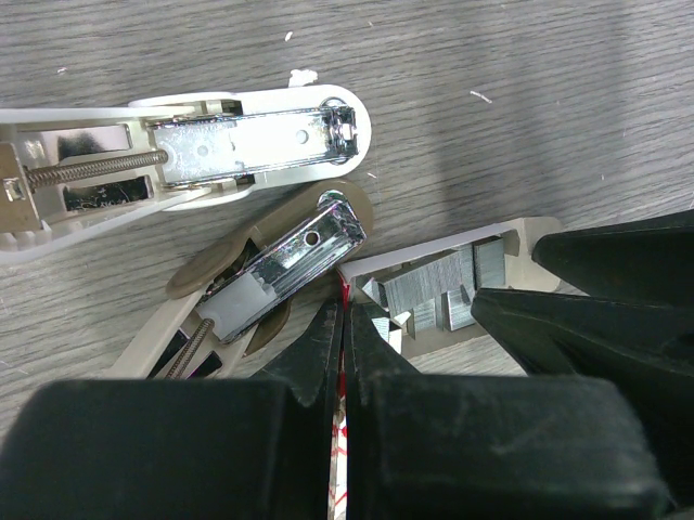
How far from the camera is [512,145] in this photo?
16.0cm

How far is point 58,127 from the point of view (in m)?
0.077

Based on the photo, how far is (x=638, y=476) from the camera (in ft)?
0.099

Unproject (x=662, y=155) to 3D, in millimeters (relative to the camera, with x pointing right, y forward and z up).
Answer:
(139, 185, 47)

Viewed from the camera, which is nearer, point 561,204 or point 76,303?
point 76,303

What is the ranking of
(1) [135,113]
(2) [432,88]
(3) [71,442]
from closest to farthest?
(3) [71,442] < (1) [135,113] < (2) [432,88]

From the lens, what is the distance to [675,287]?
0.131 meters

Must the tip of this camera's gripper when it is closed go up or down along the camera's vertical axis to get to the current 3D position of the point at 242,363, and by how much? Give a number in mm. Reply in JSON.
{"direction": "down", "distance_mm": 19}

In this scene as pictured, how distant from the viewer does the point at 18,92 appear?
0.356 ft

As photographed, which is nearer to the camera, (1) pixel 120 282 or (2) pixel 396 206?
(1) pixel 120 282

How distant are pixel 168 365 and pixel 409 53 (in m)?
0.118

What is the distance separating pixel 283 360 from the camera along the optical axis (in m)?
0.092

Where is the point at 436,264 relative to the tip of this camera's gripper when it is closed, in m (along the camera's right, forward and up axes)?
(0.033, -0.003, 0.016)

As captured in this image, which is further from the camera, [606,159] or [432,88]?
[606,159]

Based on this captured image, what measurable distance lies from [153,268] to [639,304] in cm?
13.5

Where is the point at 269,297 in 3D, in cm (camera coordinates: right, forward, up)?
(-2.3, 12.6, -1.1)

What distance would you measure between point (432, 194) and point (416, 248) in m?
0.021

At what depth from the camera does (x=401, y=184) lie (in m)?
0.149

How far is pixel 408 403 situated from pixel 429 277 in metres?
0.115

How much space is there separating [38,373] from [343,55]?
0.443 feet

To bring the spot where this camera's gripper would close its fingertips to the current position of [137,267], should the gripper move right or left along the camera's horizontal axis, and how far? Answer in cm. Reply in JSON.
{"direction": "left", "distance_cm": 6.2}

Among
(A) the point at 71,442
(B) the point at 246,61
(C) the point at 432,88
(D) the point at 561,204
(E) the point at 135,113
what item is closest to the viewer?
(A) the point at 71,442

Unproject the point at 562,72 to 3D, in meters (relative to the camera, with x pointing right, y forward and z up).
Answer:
(0.080, 0.158, 0.071)

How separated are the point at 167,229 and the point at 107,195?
0.041m

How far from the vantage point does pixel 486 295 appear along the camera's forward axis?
0.149 m

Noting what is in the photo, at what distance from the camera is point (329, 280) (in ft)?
0.494

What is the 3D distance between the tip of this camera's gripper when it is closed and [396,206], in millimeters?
41
